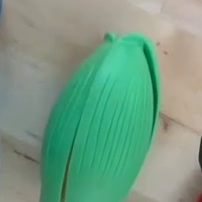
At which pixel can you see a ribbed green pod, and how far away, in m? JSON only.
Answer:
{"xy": [99, 144], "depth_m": 0.150}

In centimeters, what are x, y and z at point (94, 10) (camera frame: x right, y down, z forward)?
(-0.4, -5.1, 18.0)

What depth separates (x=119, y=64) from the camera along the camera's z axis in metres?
0.151

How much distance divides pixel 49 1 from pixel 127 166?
0.322ft

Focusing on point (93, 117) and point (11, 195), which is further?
point (11, 195)

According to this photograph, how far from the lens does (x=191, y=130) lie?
7.53 inches

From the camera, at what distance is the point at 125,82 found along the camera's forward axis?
0.151 m

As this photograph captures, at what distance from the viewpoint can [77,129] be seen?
0.147 m

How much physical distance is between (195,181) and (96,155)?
7.5 centimetres

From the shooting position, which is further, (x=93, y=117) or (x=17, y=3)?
(x=17, y=3)

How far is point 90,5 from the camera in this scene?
179 mm

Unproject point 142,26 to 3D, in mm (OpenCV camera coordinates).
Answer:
(23, -43, 184)

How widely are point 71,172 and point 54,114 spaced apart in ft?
0.094

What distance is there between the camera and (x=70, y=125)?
148mm

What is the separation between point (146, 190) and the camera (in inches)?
7.55

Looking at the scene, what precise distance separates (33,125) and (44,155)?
0.030 metres

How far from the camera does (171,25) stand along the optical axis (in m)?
0.186

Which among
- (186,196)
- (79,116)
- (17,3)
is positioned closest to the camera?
(79,116)
